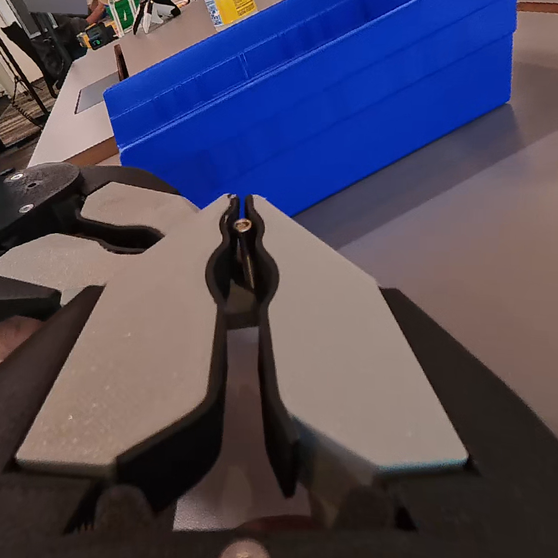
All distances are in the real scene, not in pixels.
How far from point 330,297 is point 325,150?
0.786ft

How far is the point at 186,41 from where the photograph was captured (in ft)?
3.253

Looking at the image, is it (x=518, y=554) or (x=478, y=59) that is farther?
(x=478, y=59)

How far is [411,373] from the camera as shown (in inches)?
3.16

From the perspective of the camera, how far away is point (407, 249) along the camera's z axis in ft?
0.900

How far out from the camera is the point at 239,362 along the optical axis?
0.827ft

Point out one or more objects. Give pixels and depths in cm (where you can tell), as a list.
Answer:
- blue divided bin [320,106]: 29.4 cm
- small dark screw [245,250]

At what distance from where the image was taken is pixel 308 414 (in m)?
0.073

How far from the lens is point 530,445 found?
72mm

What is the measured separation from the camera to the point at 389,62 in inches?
11.62

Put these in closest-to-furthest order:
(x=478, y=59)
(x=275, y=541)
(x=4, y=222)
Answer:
(x=275, y=541), (x=4, y=222), (x=478, y=59)

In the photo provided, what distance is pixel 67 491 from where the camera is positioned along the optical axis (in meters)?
0.061

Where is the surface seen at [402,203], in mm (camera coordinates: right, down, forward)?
(78, -50, 307)

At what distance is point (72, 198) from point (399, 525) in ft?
0.565

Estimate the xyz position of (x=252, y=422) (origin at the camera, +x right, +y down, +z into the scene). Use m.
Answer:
(-0.013, 0.064, 0.222)

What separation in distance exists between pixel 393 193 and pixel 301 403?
26.7 centimetres

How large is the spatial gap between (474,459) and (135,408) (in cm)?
4.8
